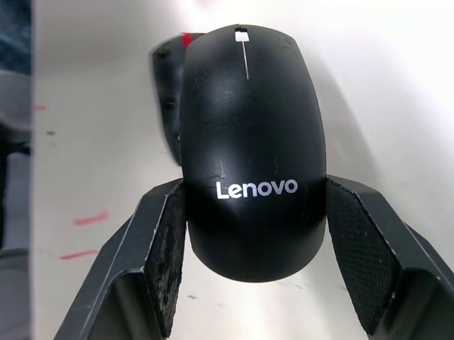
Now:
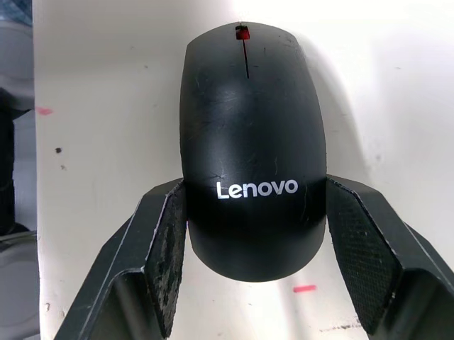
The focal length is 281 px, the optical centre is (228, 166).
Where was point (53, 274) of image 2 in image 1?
[45, 224]
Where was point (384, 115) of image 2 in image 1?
hidden
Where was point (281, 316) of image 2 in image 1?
hidden
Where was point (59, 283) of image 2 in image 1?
[49, 231]
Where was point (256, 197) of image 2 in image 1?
moved
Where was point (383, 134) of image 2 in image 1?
hidden
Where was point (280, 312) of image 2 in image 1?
hidden
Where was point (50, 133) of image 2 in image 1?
[47, 120]
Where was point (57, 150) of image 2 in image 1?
[52, 132]
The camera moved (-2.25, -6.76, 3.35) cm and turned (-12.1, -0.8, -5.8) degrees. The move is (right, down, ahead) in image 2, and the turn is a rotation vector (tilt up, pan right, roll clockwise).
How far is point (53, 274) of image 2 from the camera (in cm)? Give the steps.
Match in image 1: (45, 224)
Lens distortion: small
Corrected for the turn = (45, 224) rotated by (12.1, 0.8, 5.8) degrees = (51, 146)
Disparity in y = 146 - 274 = -128 px
Pixels from centre = 146 - 166 = -20 px
Depth = (focal length * move down - pixels from centre * move ahead) / disparity = (281 * (-6.76) - (-20) * 3.35) / (-128) = (-1899.56 - (-67)) / (-128) = -1832.56 / (-128) = 14.3 cm
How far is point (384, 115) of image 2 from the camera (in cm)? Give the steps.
Match in image 1: hidden, so can't triangulate
Depth by eye: about 15.4 cm
